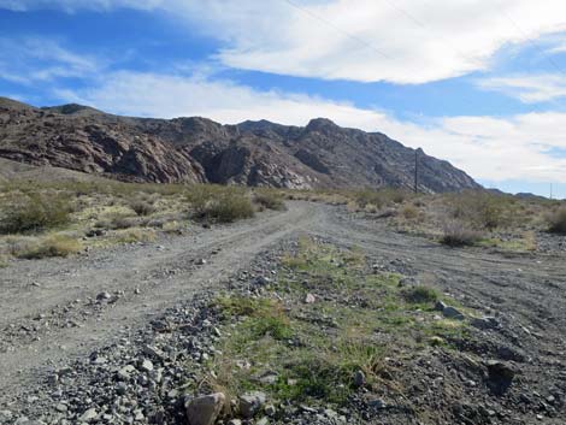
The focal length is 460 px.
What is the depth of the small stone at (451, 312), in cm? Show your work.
Opposite edges: (442, 313), (464, 316)
Physical size ≈ 33.9 cm
Apparent size = √((464 − 442)² + (316 − 313)²) = 22 px
Depth = focal length × physical size / apparent size = 460 × 33.9 / 22 = 708.8 cm
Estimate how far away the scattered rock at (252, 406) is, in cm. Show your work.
Opposite edges: (238, 400), (266, 400)
Physical size ≈ 26.0 cm
Apparent size = 266 − 238 = 28 px
Depth = focal length × physical size / apparent size = 460 × 26.0 / 28 = 427.1 cm
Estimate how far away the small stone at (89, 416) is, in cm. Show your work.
Opposite edges: (78, 420), (97, 411)
Physical size ≈ 18.7 cm
Apparent size = √((97 − 78)² + (420 − 411)²) = 21 px
Depth = focal length × physical size / apparent size = 460 × 18.7 / 21 = 409.6 cm
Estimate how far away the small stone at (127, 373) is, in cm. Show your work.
Opposite edges: (116, 373), (134, 372)
Physical size ≈ 19.0 cm
Apparent size = √((134 − 116)² + (373 − 372)²) = 18 px
Depth = focal length × physical size / apparent size = 460 × 19.0 / 18 = 485.6 cm
